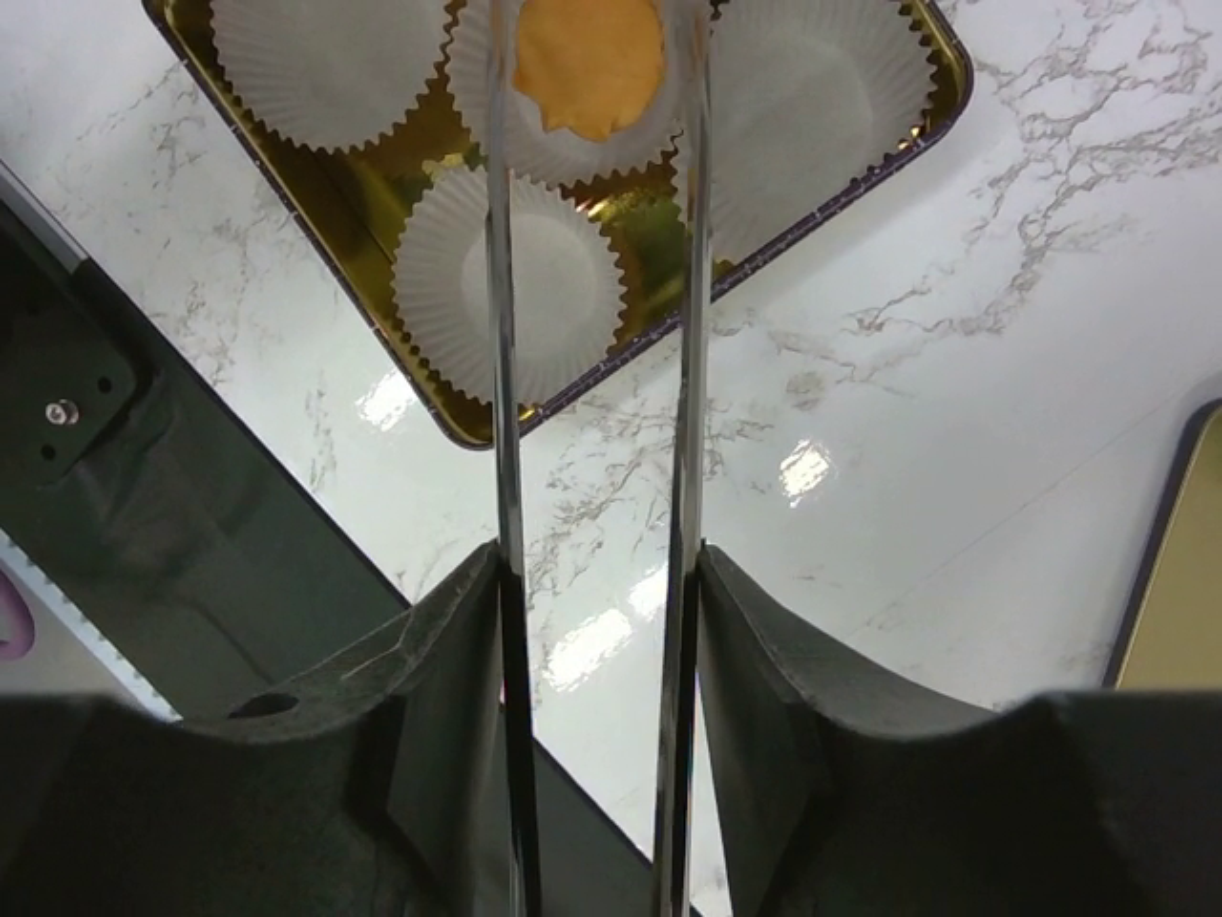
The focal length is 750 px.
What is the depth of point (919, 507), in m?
0.26
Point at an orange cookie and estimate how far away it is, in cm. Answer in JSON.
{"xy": [592, 56], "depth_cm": 22.1}
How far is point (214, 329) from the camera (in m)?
0.29
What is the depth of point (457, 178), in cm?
22.5
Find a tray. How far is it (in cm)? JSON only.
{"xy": [350, 199], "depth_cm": 23.7}
